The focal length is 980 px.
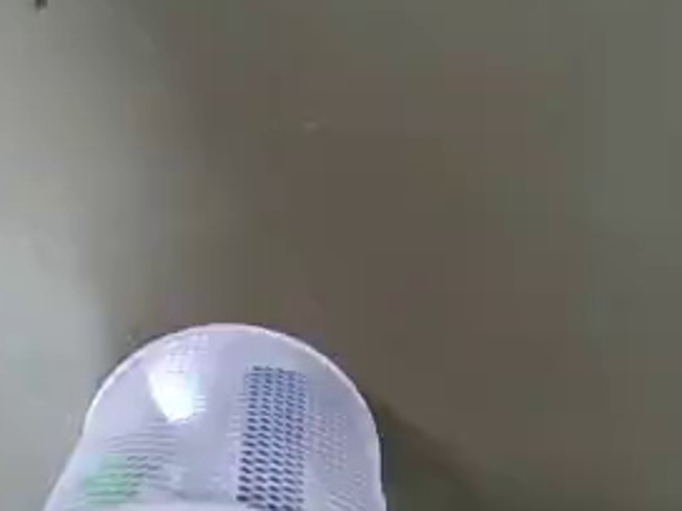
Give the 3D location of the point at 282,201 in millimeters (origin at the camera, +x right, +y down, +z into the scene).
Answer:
(-15, -14, 248)

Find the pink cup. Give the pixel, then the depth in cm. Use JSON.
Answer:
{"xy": [224, 454], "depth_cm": 18.7}

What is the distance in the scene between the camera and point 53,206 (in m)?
0.245

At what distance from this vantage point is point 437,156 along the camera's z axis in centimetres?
24.6

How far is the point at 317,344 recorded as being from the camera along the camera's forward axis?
26.0 cm

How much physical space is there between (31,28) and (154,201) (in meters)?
0.052

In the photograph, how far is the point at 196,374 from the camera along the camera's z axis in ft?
0.740

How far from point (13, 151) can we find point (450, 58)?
0.364 ft

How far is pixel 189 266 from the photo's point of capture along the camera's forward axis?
251mm

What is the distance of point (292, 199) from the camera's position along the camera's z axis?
24.8 centimetres

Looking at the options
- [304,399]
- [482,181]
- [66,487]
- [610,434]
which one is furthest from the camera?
[610,434]

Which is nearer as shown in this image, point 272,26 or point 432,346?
point 272,26

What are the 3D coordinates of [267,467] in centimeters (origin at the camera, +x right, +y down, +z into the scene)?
(-1.4, 4.0, 18.5)

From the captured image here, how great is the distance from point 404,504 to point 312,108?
0.115m

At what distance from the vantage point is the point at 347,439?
0.224m

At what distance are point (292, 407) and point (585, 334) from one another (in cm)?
8.9

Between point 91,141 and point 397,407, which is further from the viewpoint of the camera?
point 397,407

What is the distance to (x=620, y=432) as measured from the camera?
27.2 cm
